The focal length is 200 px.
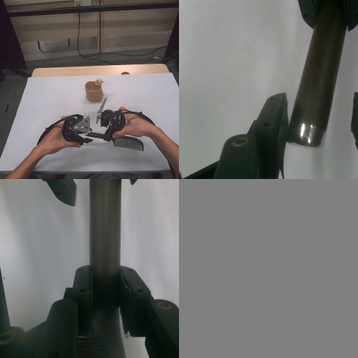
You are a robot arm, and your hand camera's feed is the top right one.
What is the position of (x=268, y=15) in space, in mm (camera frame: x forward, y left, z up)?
(195, -1, 72)

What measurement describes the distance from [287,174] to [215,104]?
0.087 m

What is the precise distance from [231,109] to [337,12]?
0.117 metres

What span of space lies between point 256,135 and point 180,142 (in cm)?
13.3

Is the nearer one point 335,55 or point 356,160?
point 335,55

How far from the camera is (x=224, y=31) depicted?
20.6 centimetres

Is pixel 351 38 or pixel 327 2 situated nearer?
pixel 327 2

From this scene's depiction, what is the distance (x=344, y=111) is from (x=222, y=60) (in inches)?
4.78

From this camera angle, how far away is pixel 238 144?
7.0cm

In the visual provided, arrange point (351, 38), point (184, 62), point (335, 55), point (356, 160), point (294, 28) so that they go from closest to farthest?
point (335, 55), point (356, 160), point (351, 38), point (294, 28), point (184, 62)

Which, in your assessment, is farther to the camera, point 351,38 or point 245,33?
point 245,33

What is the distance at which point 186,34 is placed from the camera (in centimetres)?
21.9

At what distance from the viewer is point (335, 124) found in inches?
5.68

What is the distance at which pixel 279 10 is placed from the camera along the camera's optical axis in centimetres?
19.3

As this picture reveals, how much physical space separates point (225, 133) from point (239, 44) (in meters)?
0.083

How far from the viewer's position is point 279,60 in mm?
176

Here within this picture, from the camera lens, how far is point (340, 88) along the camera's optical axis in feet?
0.497

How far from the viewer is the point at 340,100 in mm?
148

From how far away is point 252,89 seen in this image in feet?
0.578

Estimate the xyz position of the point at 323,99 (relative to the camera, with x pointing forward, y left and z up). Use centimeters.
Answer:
(9.3, -2.7, -0.5)

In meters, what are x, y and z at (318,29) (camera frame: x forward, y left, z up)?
(0.106, -0.028, 0.033)

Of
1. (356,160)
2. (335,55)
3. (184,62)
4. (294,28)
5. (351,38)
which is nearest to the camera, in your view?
(335,55)

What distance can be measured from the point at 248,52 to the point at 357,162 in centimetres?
13.2
